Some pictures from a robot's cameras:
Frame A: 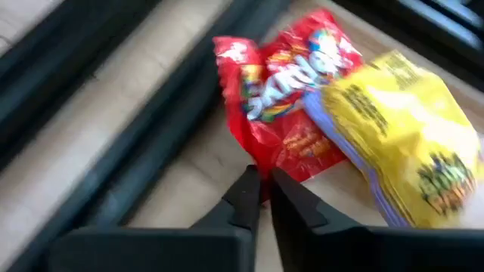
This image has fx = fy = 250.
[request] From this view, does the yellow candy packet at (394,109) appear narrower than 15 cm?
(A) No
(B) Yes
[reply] (B)
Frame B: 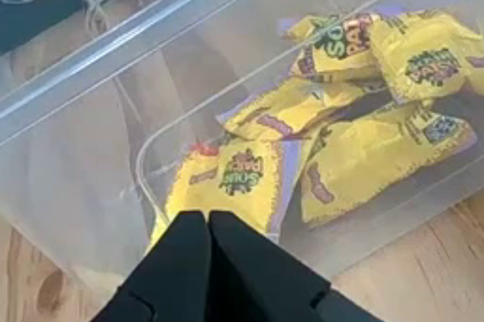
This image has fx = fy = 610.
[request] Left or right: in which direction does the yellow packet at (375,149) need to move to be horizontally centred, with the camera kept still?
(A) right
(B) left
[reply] (B)
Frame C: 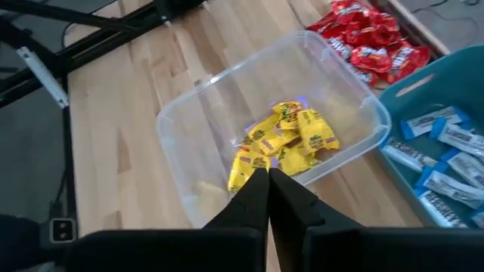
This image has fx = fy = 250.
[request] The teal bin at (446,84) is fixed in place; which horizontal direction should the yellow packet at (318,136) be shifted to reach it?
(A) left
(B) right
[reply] (B)
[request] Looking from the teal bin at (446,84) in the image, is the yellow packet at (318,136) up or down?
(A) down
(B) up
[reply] (A)
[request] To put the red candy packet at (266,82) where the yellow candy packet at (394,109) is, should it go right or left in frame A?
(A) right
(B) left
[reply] (A)
